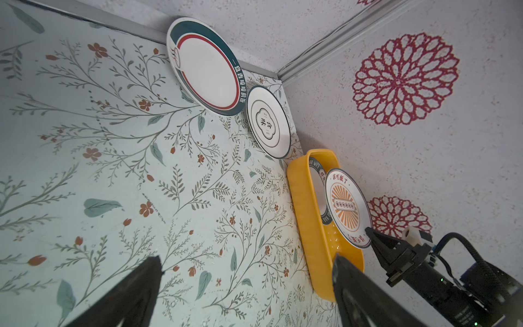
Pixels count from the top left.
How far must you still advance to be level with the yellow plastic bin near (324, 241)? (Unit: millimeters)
224 millimeters
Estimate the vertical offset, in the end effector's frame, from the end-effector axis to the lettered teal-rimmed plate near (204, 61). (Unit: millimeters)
92 millimeters up
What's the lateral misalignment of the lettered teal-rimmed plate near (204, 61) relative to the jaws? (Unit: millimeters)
75 millimeters to the left
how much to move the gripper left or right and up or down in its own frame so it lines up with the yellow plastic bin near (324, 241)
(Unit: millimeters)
178 millimeters to the right, 240 millimeters down
